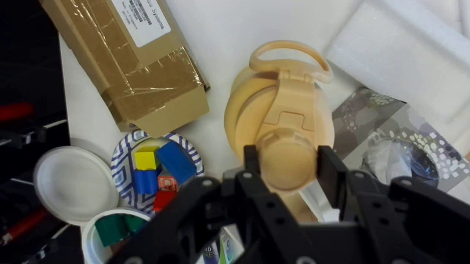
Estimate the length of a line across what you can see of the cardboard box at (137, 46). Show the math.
Actual size ≈ 13.7 cm
Opposite edges: (89, 77), (176, 23)
Size in pixels = sqrt((176 - 89)^2 + (77 - 23)^2) = 102 px
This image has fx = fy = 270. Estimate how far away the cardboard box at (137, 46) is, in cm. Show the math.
Distance from the camera = focal length * actual size / size in pixels = 270 * 13.7 / 102 = 36.3 cm
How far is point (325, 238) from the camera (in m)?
0.089
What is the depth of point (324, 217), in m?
0.426
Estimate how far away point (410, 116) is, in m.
0.268
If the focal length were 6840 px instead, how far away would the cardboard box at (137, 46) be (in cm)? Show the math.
Distance from the camera = focal length * actual size / size in pixels = 6840 * 13.7 / 102 = 918.7 cm
